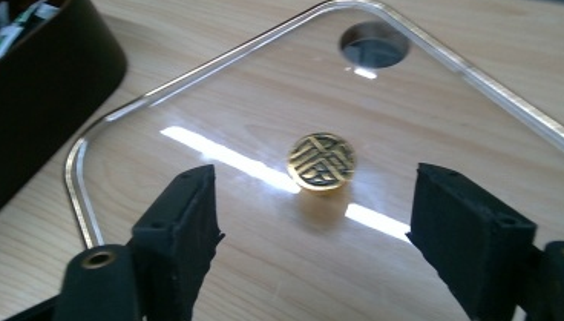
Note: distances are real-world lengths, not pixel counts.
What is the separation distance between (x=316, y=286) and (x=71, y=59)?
0.199 m

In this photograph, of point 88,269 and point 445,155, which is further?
point 445,155

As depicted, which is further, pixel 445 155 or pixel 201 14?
pixel 201 14

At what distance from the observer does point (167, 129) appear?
22.1 centimetres

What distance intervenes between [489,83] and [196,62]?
0.665 ft

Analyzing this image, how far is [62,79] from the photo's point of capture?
0.208 m

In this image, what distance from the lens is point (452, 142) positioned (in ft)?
0.627

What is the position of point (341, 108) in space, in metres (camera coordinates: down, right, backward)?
(-0.033, 0.038, -0.213)

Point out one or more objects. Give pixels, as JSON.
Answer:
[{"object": "glass lid", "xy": [193, 117]}]

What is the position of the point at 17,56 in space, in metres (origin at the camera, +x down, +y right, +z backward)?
(-0.057, -0.143, -0.181)

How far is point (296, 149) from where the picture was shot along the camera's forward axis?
16.6 centimetres

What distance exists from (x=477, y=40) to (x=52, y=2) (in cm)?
30.4

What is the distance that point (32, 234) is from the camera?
19.3cm

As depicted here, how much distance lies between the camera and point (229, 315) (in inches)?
6.20

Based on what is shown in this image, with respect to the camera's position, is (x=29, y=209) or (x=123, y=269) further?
(x=29, y=209)

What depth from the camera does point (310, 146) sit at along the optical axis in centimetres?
16.6

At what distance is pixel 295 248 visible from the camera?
170mm

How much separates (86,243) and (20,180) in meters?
0.070
